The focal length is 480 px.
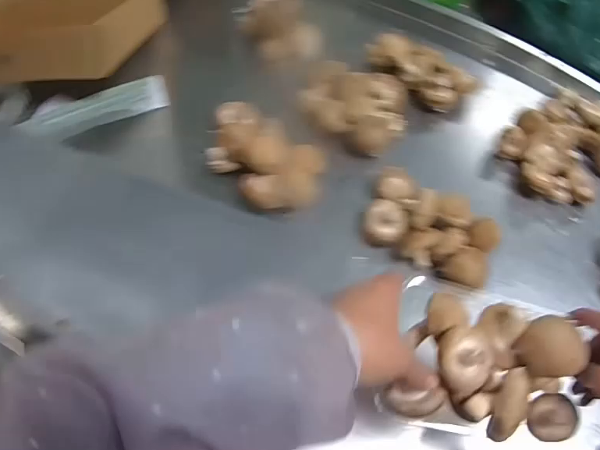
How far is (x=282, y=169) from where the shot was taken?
0.589 m

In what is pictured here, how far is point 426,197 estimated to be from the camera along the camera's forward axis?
584mm

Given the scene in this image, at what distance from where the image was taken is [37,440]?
0.539 feet

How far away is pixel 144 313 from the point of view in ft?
1.271

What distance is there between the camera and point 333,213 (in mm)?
614

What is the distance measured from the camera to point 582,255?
0.607m

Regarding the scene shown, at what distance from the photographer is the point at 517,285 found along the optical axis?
59.0cm

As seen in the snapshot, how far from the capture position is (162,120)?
27.46 inches
